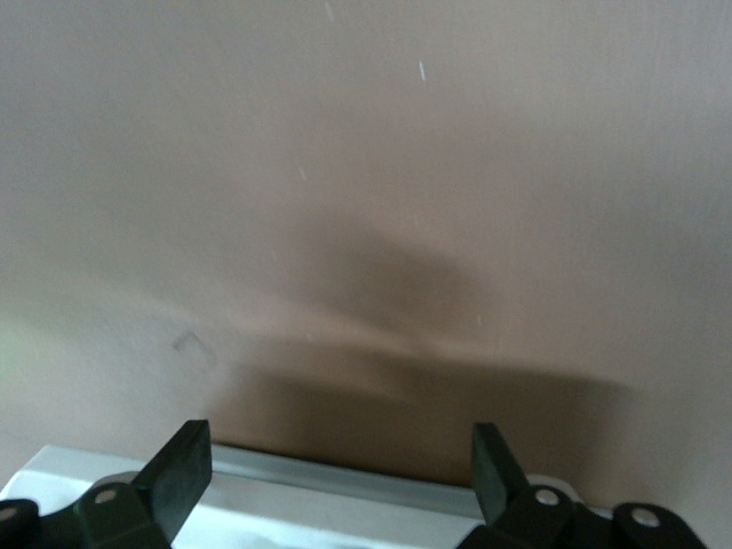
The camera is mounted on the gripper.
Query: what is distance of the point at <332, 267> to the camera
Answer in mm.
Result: Approximately 191 mm.
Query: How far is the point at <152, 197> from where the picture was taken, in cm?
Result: I'd estimate 19.2 cm.
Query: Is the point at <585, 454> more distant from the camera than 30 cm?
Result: no
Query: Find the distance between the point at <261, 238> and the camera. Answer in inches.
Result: Approximately 7.5 in.
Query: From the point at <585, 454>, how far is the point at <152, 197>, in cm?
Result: I get 23.7 cm.
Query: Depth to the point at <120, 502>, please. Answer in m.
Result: Roughly 0.101 m.
